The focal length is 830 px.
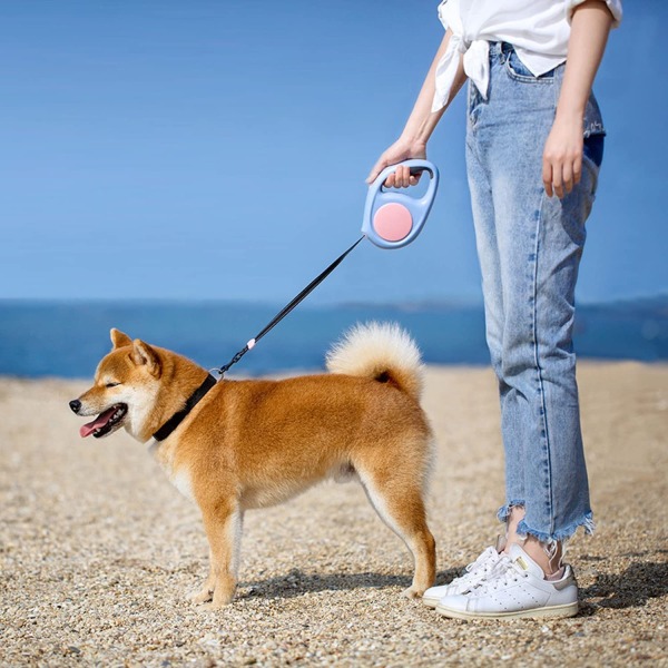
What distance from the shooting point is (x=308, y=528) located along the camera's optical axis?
5.16 meters

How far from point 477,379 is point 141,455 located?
6216 millimetres

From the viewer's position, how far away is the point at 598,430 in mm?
8547

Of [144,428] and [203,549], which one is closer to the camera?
[144,428]

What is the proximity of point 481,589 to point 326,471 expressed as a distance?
0.87 metres

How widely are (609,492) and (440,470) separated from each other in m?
1.66

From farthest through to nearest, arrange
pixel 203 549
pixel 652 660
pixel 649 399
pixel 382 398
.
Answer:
pixel 649 399 > pixel 203 549 > pixel 382 398 > pixel 652 660

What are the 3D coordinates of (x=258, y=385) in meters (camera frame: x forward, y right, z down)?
(3.60, -0.33, 0.23)

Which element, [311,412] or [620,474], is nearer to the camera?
[311,412]

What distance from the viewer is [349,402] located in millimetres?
3379

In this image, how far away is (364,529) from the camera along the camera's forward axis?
16.6ft

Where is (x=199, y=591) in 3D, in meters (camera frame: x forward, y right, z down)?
(3.53, -0.57, 1.10)

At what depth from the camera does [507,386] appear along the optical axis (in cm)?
283

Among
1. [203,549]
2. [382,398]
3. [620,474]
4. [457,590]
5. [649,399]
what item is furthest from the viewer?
[649,399]

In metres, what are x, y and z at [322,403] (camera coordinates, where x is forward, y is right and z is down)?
(3.40, -0.05, 0.29)

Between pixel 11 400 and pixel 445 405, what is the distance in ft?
19.0

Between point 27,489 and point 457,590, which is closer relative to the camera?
point 457,590

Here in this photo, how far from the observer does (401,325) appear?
11.9 feet

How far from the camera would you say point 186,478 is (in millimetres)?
3432

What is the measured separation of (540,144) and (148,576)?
274 cm

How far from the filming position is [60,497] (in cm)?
658

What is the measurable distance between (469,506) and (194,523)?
1.88 meters

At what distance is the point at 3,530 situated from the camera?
521 cm
